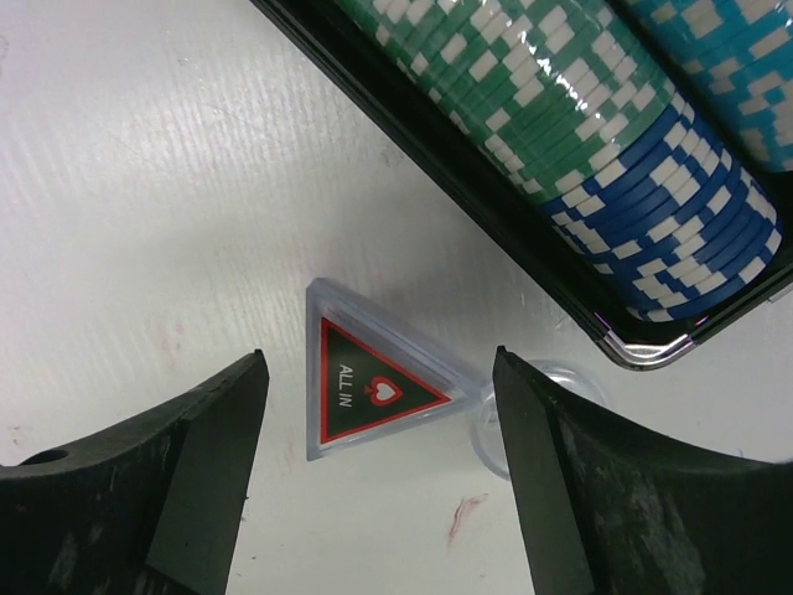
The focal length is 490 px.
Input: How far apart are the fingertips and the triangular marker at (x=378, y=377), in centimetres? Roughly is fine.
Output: 2
